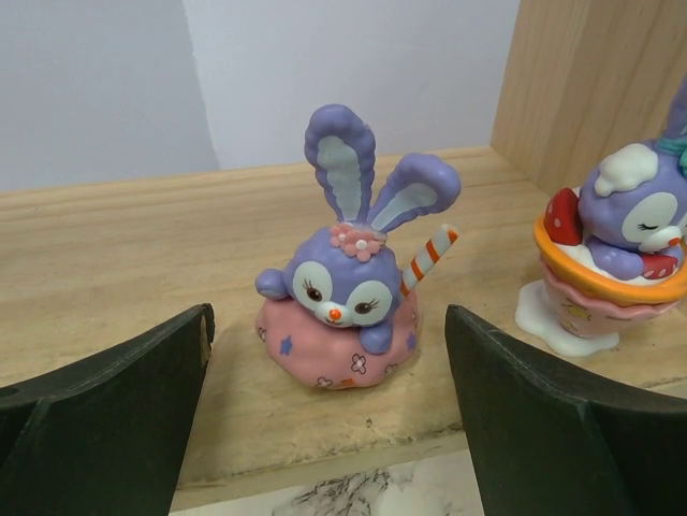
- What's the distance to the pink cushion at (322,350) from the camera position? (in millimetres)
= 126
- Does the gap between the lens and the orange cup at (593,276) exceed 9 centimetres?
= yep
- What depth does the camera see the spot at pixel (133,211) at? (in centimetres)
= 23.4
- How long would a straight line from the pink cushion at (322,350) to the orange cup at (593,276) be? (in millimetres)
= 84
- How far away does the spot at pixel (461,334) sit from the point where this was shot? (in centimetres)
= 13.1
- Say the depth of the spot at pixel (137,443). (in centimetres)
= 9.6
